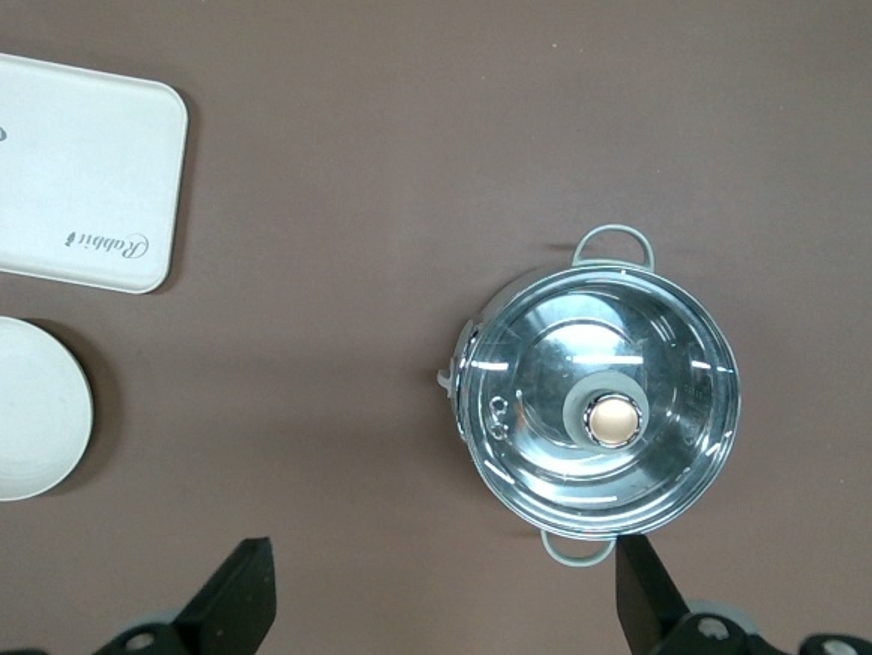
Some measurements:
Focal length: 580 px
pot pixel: (599, 416)
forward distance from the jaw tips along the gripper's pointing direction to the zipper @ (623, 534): Not in this picture
